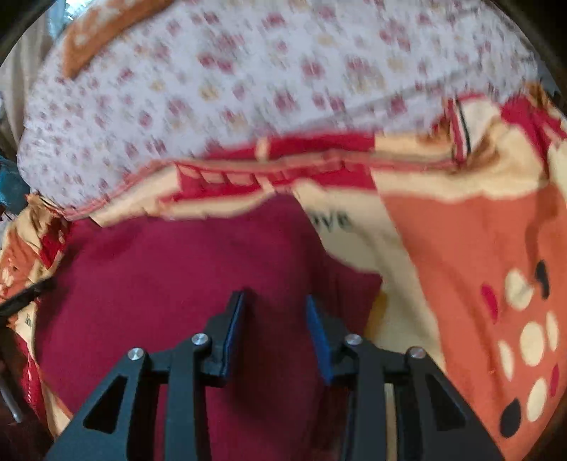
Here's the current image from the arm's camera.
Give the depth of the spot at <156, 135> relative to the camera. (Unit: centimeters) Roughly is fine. 27 cm
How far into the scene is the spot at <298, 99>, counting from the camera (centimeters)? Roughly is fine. 23 cm
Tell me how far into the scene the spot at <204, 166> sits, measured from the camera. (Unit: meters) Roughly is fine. 0.27 m
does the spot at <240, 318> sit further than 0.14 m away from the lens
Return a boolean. false
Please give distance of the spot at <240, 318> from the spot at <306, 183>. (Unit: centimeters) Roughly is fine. 17 cm
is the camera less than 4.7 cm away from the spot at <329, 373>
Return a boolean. false
